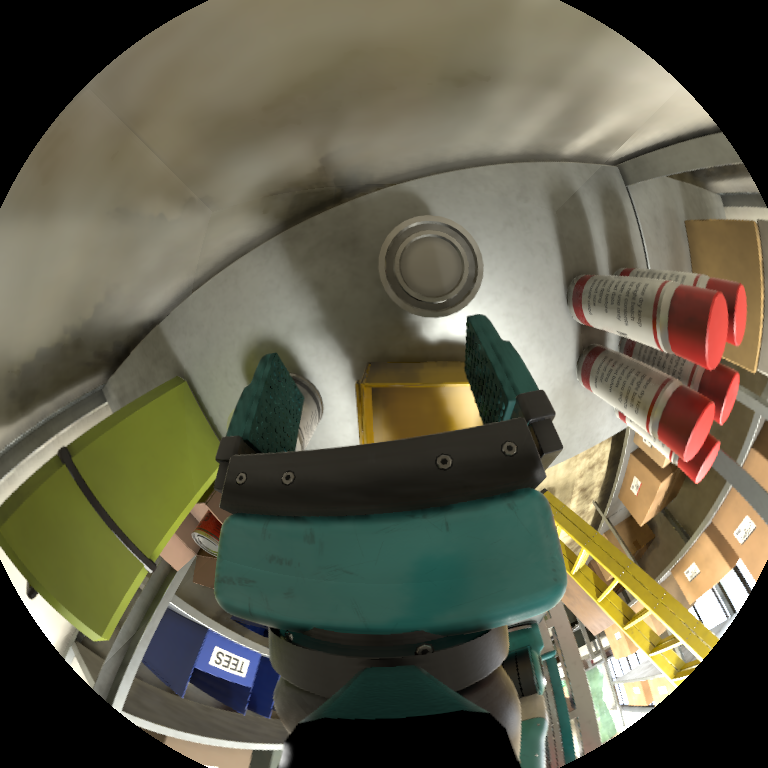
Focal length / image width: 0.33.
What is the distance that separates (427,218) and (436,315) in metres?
0.07

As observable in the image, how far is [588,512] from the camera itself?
1400 mm

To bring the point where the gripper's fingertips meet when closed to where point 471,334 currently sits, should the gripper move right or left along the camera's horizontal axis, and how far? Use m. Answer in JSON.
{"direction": "right", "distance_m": 0.044}

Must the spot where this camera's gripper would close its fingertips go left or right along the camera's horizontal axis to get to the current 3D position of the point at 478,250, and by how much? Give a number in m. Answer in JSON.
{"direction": "right", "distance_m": 0.071}

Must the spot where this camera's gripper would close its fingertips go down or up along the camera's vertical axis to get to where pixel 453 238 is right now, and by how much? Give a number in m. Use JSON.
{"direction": "up", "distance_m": 0.088}

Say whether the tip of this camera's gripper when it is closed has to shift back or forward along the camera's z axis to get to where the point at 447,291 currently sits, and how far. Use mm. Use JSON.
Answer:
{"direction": "forward", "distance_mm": 38}

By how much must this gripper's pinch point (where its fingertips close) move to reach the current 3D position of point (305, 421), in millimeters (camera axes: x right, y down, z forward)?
(-75, 50, 119)

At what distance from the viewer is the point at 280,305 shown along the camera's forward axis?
269mm

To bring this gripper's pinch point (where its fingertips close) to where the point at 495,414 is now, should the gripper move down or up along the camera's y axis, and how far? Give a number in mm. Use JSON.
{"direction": "down", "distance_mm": 24}

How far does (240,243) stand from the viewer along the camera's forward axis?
0.24m

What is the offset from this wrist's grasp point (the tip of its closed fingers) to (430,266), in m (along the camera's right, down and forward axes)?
(0.037, -0.070, 0.032)

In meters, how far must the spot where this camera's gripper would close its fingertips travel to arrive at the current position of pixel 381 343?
0.15

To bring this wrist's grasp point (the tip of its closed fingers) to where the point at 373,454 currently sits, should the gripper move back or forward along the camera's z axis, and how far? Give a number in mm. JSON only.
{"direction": "back", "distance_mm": 64}

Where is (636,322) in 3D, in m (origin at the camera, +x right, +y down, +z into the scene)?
(0.224, -0.054, 0.141)

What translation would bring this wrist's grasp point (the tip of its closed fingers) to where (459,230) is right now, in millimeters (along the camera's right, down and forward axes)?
(57, -94, 18)

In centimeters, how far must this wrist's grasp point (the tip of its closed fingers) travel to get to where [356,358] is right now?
16.1

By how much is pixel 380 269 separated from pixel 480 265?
71mm

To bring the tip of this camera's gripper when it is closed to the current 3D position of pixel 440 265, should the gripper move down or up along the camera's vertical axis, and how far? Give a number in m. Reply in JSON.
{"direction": "up", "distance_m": 0.071}

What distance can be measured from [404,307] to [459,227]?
0.07m

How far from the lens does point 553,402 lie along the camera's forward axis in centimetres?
29.9
